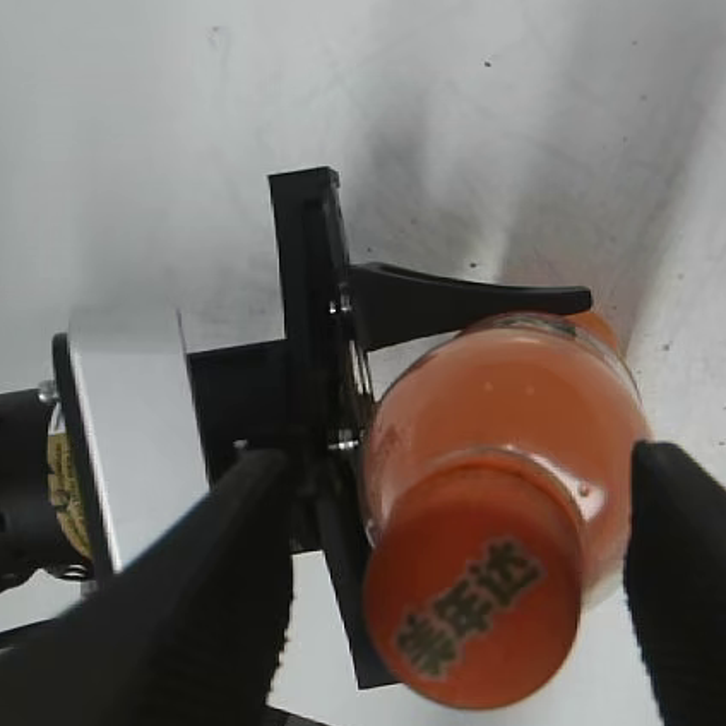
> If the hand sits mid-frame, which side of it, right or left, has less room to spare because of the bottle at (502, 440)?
Right.
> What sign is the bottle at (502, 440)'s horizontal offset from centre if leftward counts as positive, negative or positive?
Negative.
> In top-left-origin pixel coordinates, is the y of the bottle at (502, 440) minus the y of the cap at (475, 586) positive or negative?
Negative.
